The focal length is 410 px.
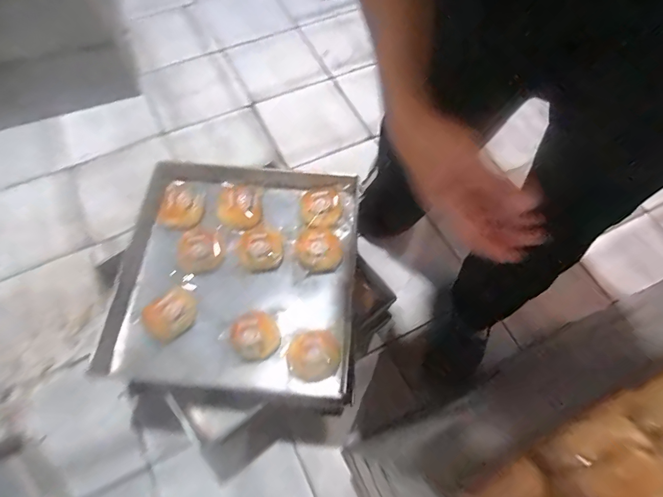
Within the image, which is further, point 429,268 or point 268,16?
point 268,16

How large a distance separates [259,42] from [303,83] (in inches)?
11.71

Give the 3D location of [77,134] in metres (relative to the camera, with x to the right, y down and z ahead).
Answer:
(-0.827, -0.372, 1.329)

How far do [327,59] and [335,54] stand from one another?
0.04m

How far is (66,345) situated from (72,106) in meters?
0.84

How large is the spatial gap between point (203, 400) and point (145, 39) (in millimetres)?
1416

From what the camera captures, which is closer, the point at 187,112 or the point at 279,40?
the point at 187,112

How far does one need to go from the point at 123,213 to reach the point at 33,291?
0.998 ft

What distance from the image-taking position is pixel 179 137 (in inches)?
52.73

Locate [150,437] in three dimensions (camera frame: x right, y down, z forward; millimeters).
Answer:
(-404, 424, 913)

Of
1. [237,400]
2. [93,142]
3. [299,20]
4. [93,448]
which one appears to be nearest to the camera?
[237,400]

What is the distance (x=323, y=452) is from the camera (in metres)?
0.93

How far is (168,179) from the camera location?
0.89 meters

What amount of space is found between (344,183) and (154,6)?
1.30 meters

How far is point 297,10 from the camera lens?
5.397ft

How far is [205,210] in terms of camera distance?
90.4 centimetres

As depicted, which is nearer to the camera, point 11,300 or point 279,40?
point 11,300

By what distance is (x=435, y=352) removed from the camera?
40.40 inches

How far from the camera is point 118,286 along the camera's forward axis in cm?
76.8

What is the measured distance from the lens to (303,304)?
803 millimetres

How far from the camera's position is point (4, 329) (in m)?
1.00

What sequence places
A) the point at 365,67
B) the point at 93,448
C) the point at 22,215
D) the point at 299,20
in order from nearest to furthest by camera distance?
the point at 93,448, the point at 22,215, the point at 365,67, the point at 299,20

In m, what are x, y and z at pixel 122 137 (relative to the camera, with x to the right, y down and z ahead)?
(-0.679, -0.361, 1.323)
